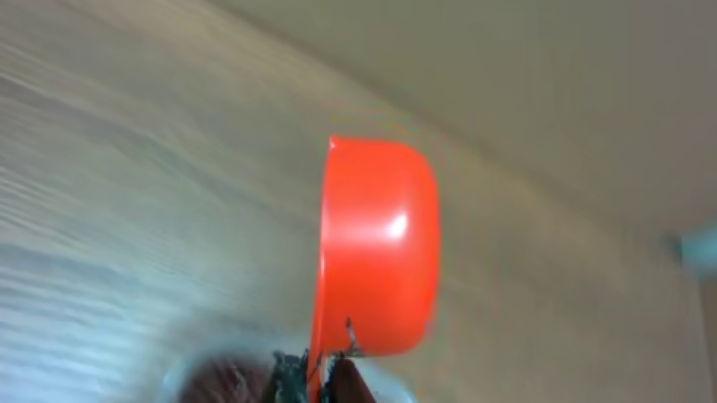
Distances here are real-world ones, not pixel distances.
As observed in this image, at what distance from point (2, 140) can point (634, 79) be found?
1.565 ft

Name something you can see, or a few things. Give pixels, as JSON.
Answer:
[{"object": "orange scoop", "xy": [374, 246]}]

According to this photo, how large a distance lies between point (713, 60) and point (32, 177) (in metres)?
0.50

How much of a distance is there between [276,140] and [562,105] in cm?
26.0

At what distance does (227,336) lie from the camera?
315 mm

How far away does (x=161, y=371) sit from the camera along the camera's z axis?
28.9 centimetres

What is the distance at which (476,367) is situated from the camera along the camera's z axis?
39.6cm

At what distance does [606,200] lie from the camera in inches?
21.18

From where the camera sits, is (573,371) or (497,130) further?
(497,130)

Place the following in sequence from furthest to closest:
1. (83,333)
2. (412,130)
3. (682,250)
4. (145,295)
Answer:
(682,250) → (412,130) → (145,295) → (83,333)

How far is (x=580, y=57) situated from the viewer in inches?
15.60

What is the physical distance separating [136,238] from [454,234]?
10.62 inches

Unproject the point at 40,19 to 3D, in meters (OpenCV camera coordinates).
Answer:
(-0.239, -0.137, 0.340)

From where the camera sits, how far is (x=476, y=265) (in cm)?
43.7

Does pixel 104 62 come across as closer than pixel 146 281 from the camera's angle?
No

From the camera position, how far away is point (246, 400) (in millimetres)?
260

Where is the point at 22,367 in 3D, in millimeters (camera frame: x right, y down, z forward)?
(-193, 95, 257)

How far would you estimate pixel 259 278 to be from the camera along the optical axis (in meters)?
0.34
